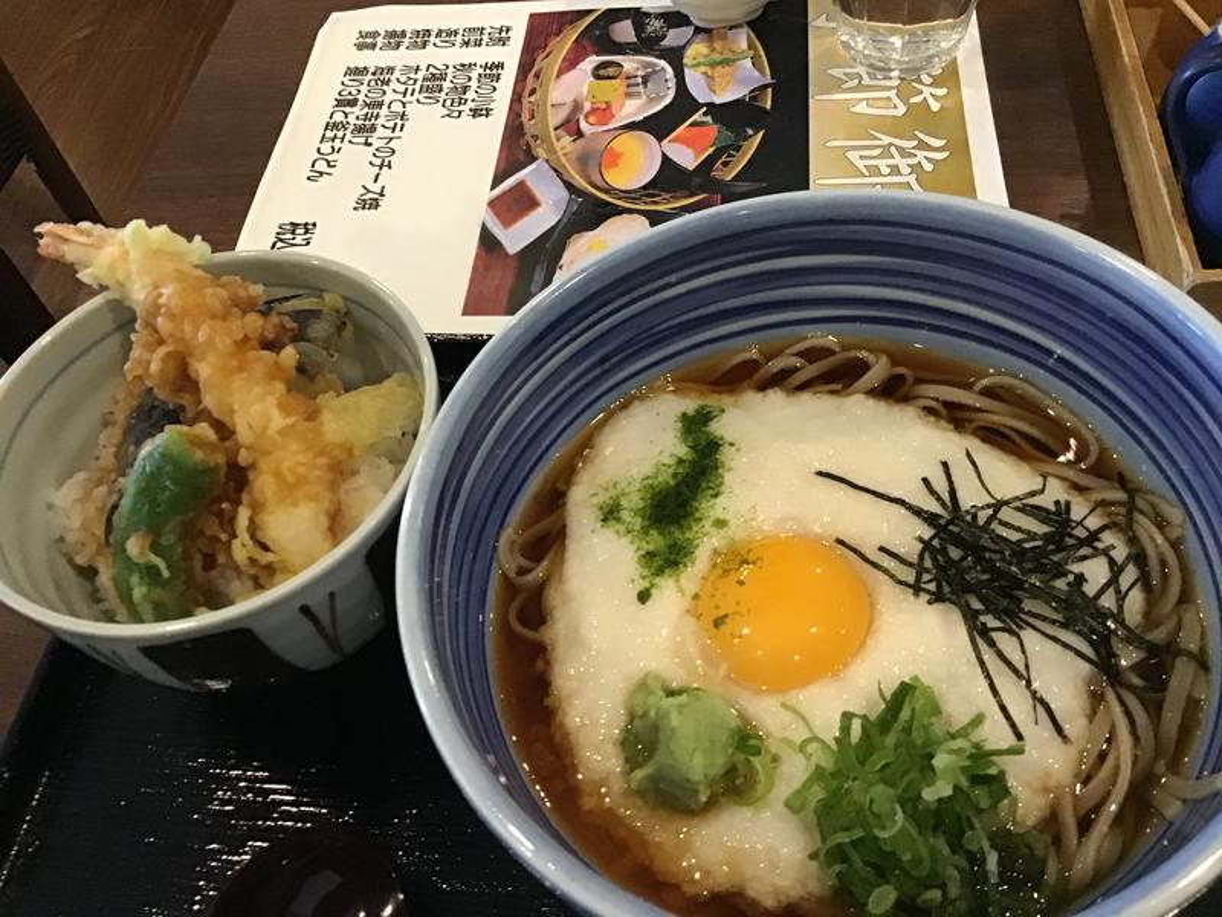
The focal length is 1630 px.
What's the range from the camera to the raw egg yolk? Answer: It's 37.0 cm away.
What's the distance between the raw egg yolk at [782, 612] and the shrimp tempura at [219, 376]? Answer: 14.7 cm or so.
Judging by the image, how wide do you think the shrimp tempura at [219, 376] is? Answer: Just about 2.8 cm.
